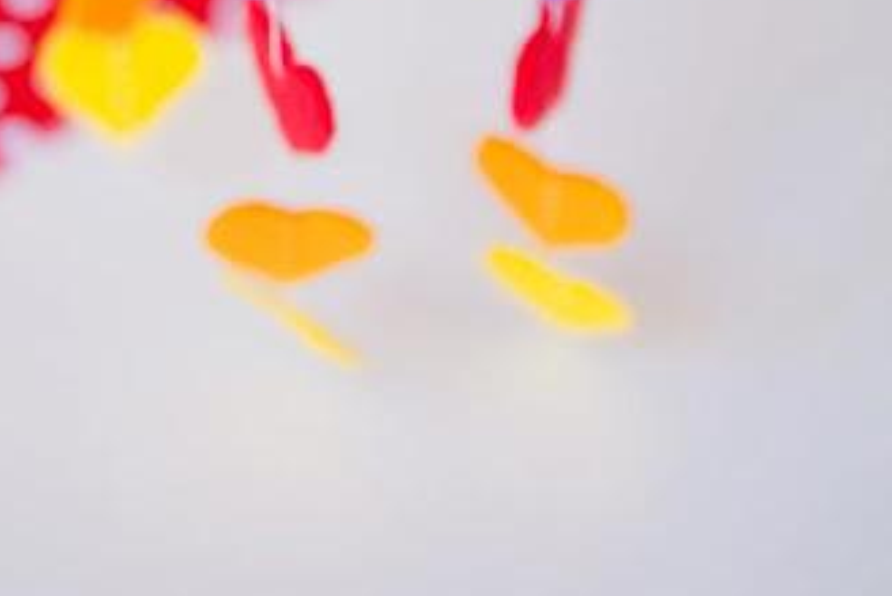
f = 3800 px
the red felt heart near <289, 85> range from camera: 522 millimeters.
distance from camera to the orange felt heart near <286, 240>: 537 millimeters.
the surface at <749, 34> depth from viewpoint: 585 millimeters.
